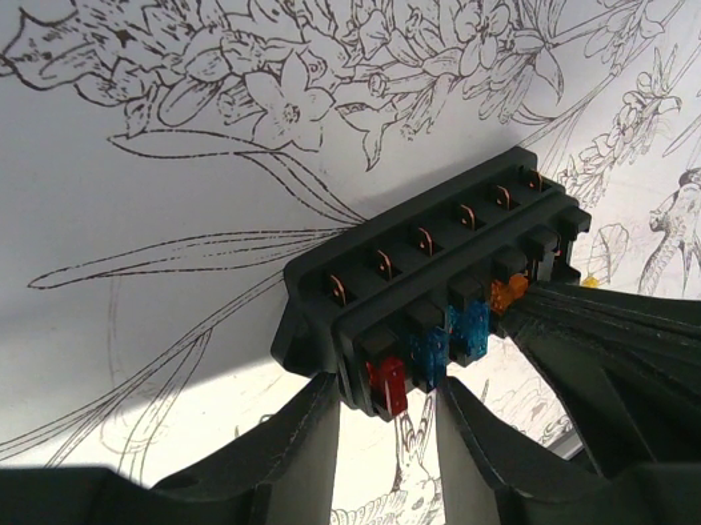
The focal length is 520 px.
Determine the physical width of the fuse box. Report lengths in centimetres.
5.1 cm.
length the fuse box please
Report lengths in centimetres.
10.2 cm.
